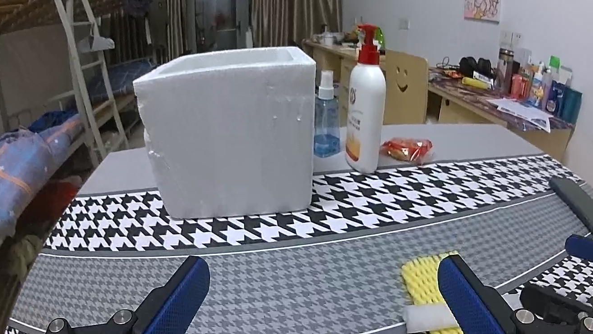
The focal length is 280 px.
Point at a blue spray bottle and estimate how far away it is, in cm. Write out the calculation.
Position in the image: (326, 124)
Edge pixels: (327, 70), (327, 156)
Size in the image = 156 - 70 = 86 px
Actual size ≈ 12.9 cm
Depth = focal length · actual size / size in the image = 280 · 12.9 / 86 = 42.0 cm
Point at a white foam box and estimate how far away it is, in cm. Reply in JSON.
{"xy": [231, 129], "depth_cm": 24.1}
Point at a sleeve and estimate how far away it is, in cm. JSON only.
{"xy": [429, 291], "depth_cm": 20.0}
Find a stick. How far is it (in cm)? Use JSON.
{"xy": [427, 318], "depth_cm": 17.0}
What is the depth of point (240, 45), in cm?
338.5
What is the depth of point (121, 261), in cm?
21.9
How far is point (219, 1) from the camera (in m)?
2.994
